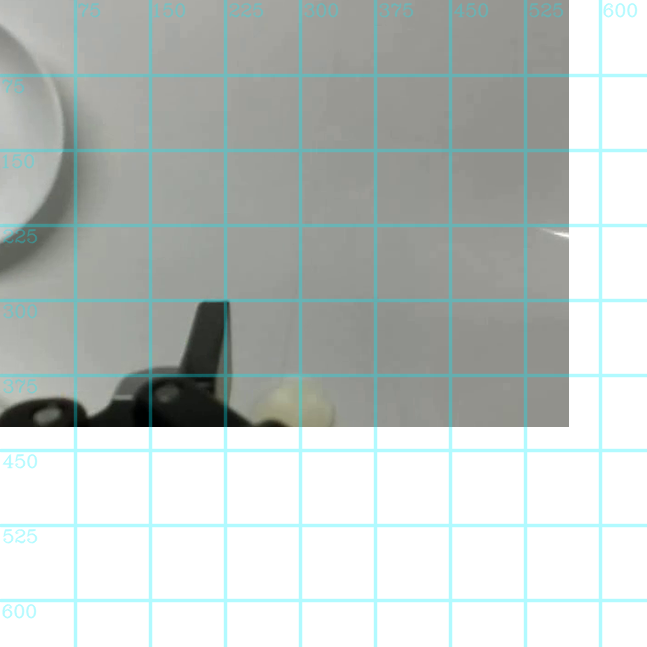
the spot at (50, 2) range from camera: 13.2 inches
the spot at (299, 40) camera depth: 13.4 inches
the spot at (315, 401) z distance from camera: 13.9 inches
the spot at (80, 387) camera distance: 13.8 inches
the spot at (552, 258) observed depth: 13.6 inches
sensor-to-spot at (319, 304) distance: 13.7 inches
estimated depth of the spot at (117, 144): 13.5 inches
